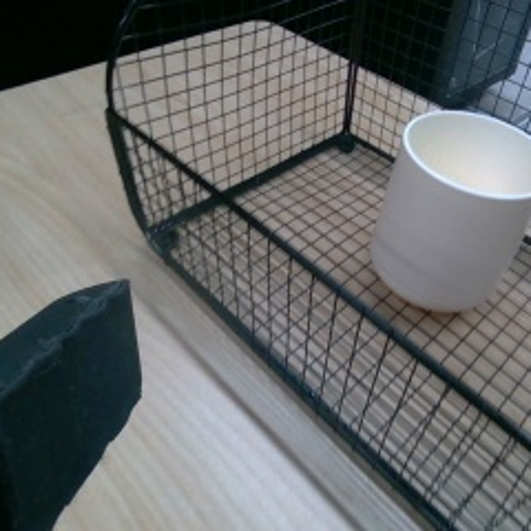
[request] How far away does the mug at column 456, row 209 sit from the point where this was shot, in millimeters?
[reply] 234 mm.
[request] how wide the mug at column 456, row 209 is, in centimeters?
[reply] 8.0 cm.
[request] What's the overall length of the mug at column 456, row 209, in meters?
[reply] 0.117 m.
